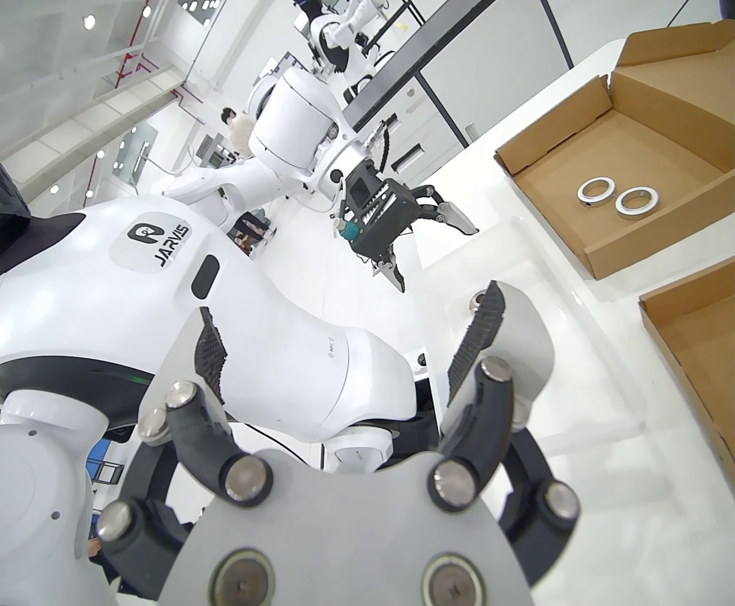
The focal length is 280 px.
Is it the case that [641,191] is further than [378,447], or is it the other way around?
[378,447]

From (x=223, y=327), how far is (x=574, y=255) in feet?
1.66

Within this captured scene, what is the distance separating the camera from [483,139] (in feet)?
2.29

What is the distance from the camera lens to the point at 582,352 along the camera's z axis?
0.34m

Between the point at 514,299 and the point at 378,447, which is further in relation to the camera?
the point at 378,447

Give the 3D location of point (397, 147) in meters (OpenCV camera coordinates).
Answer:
(0.140, -0.497, 0.924)

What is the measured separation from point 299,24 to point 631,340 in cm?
554.6

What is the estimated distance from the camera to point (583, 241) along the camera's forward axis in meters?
0.40

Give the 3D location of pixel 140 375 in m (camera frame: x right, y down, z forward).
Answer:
(-0.216, 0.081, 0.272)

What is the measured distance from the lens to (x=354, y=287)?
2.01 metres

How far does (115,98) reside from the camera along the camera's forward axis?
429.0 cm

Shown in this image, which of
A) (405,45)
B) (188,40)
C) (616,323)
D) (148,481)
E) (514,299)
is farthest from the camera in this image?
(188,40)

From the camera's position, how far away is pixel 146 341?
0.27 meters

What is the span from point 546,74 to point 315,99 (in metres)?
0.90

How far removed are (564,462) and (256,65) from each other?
6276mm

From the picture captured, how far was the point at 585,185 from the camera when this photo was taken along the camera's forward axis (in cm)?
42.2

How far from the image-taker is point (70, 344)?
0.24 m

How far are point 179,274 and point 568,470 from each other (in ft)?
1.60

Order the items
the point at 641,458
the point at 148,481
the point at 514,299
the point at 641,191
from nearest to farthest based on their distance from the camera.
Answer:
the point at 148,481, the point at 514,299, the point at 641,458, the point at 641,191

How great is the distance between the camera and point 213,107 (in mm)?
5151

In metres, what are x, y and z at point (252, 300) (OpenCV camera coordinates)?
(-0.144, 0.009, 0.387)

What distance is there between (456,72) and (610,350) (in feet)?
2.77
